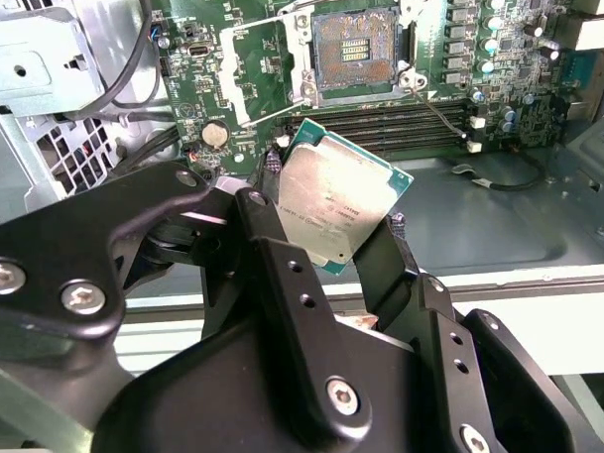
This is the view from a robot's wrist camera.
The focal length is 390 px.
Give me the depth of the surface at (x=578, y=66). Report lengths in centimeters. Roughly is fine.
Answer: about 28 cm
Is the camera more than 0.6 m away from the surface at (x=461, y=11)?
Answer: no
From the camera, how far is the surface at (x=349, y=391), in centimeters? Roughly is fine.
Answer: about 7 cm
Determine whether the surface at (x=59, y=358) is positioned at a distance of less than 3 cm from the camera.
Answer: no
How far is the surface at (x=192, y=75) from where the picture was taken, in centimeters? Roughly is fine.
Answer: about 29 cm
